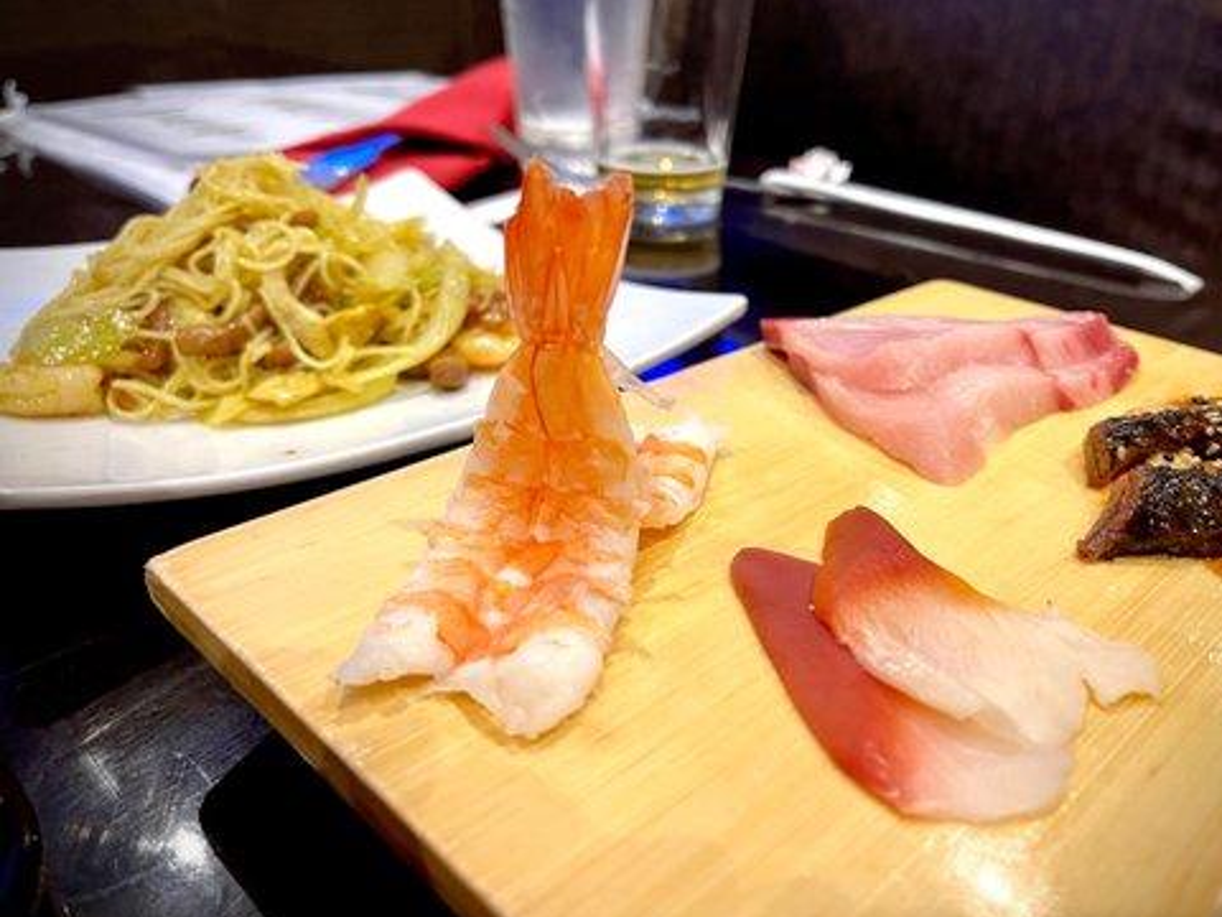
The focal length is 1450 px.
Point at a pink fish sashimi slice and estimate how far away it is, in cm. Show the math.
Location: (950, 378)
Opposite edges: (798, 378), (1134, 370)
Span in pixels = sqrt((1134 - 798)**2 + (378 - 370)**2) = 336 px
Actual span ~ 6.3 cm
Depth = focal length * actual span / span in pixels = 1450 * 6.3 / 336 = 27.2 cm
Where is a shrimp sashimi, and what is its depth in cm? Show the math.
Location: (530, 490)
Opposite edges: (495, 719), (612, 179)
Span in pixels = sqrt((612 - 495)**2 + (719 - 179)**2) = 553 px
Actual span ~ 7.8 cm
Depth = focal length * actual span / span in pixels = 1450 * 7.8 / 553 = 20.5 cm
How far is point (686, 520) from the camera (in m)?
0.230
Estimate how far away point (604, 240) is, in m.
0.199
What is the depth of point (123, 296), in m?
0.285
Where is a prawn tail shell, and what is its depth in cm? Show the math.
Location: (566, 255)
Opposite edges: (551, 340), (574, 192)
Span in pixels = sqrt((574 - 551)**2 + (340 - 192)**2) = 150 px
Actual span ~ 2.1 cm
Depth = focal length * actual span / span in pixels = 1450 * 2.1 / 150 = 20.3 cm
